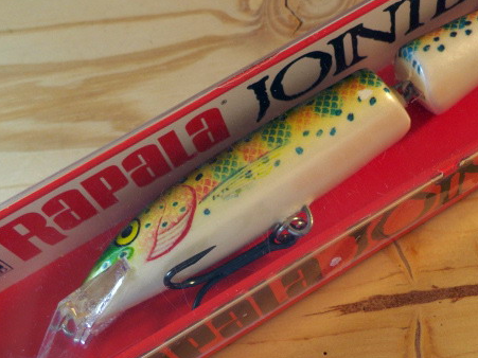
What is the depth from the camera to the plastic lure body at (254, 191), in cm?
14.8
